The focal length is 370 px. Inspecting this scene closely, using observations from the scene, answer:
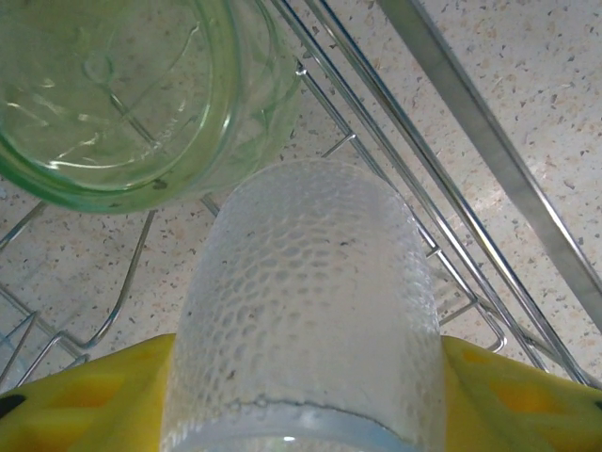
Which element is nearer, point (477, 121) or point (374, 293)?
point (374, 293)

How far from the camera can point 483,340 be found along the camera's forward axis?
19.5 cm

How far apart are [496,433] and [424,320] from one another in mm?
23

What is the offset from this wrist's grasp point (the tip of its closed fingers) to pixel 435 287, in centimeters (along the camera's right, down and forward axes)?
(6.8, -0.2, 9.4)

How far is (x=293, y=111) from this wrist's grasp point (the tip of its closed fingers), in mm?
111

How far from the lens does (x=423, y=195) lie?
0.17 m

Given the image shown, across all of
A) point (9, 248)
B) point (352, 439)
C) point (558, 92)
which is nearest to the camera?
point (352, 439)

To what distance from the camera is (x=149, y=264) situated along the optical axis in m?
0.19

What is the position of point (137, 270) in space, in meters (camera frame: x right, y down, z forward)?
(-0.087, 0.024, 0.195)

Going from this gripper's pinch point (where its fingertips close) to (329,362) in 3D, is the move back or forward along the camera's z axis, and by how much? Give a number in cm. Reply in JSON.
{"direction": "back", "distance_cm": 3.0}

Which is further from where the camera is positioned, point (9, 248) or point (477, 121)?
point (9, 248)

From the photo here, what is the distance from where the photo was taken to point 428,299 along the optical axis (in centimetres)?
8.3

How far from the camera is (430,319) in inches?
3.15

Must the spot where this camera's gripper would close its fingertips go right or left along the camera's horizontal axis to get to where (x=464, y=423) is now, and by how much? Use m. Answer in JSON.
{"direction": "right", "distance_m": 0.031}

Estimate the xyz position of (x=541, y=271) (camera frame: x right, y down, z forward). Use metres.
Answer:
(0.119, 0.023, 0.180)

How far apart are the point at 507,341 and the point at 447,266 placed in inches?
2.23

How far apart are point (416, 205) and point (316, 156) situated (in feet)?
0.17

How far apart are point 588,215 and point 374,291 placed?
155 millimetres

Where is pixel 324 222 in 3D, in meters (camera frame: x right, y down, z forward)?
(0.005, -0.001, 0.078)

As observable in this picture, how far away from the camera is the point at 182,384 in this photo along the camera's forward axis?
70 mm

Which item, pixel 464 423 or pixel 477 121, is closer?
pixel 464 423

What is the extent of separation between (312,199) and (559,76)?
13.8 centimetres

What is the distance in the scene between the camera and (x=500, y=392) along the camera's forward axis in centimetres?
6.8

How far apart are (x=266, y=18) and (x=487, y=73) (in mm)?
96

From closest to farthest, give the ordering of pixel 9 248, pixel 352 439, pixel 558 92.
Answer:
pixel 352 439
pixel 558 92
pixel 9 248

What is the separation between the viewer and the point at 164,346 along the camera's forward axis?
3.42 inches

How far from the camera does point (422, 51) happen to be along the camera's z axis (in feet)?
0.50
